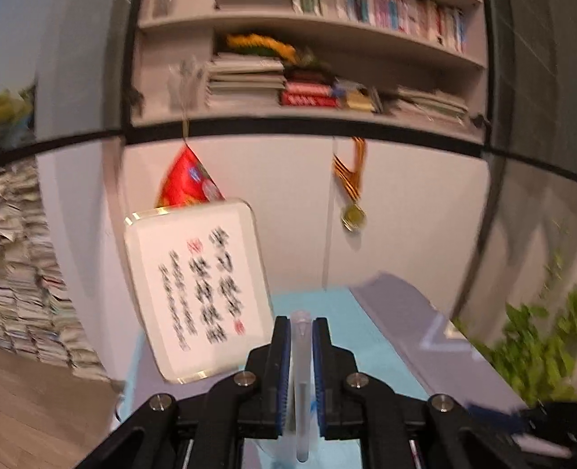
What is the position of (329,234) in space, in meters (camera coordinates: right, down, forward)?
(0.107, 0.001, 0.713)

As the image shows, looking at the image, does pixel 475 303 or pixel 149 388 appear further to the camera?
pixel 475 303

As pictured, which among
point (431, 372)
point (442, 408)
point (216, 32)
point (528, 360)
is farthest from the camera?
point (216, 32)

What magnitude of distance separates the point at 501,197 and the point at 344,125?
0.605 metres

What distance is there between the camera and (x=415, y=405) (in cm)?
6.1

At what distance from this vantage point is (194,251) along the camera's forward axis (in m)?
0.367

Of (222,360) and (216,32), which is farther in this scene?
(216,32)

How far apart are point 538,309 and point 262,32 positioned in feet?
3.352

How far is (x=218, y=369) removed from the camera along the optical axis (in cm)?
36.2

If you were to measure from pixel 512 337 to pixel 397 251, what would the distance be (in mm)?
416

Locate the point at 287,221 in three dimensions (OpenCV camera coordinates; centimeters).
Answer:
(-0.2, -3.1, 68.5)

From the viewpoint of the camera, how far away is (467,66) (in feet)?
2.086

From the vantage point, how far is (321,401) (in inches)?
2.64

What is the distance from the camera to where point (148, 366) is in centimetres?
35.5

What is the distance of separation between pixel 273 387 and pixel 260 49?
29.75 inches

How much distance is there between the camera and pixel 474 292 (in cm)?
87.0

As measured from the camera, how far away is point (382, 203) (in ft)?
2.289

